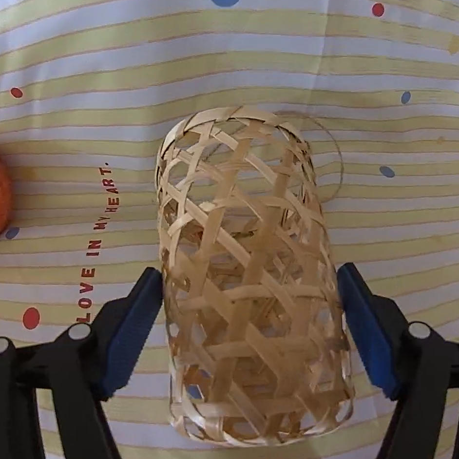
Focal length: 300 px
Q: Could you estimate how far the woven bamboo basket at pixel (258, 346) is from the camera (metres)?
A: About 0.078 metres.
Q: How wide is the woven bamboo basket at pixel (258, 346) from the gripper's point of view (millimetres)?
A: 63 millimetres, roughly.
